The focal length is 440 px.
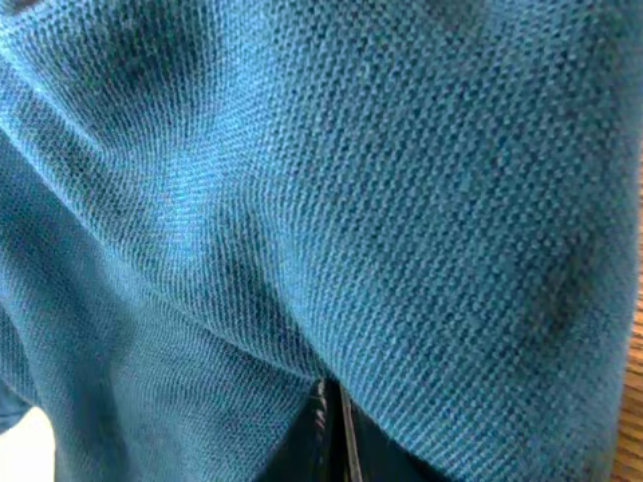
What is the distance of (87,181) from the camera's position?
94 millimetres

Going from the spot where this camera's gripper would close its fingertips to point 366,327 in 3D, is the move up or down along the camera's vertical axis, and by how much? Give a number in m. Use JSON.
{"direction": "up", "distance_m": 0.021}

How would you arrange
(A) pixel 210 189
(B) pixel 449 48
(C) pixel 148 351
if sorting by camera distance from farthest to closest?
(C) pixel 148 351 → (A) pixel 210 189 → (B) pixel 449 48

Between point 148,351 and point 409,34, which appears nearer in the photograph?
point 409,34

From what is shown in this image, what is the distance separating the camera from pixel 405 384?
0.225 ft

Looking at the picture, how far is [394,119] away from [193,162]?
0.133ft

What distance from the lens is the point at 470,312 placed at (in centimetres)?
6.3

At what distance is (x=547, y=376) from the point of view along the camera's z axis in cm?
6.5

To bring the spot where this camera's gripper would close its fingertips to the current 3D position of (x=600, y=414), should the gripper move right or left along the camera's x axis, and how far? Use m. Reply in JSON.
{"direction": "right", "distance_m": 0.040}

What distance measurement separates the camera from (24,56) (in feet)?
0.262

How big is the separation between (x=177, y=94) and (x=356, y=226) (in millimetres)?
42

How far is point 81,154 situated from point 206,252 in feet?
0.115

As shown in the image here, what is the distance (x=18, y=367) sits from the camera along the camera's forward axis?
0.145 metres

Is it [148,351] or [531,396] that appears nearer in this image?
[531,396]

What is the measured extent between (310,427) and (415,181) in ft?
0.138

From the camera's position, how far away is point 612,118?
0.189 ft

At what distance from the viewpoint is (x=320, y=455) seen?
0.062 m

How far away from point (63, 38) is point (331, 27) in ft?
0.158

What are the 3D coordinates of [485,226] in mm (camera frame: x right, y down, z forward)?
(24, -2, 61)

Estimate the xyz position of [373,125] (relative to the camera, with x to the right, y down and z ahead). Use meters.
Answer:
(0.008, -0.017, 0.062)

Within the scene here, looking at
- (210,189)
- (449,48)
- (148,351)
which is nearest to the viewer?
(449,48)

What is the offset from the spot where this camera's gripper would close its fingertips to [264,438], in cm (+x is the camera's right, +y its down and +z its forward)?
(-1.9, 1.1, 0.6)

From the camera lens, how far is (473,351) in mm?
64

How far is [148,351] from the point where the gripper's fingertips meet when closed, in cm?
5.7

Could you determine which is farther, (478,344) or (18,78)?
(18,78)

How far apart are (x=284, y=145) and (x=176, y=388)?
0.076 m

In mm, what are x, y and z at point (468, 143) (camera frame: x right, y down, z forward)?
(21, -14, 60)
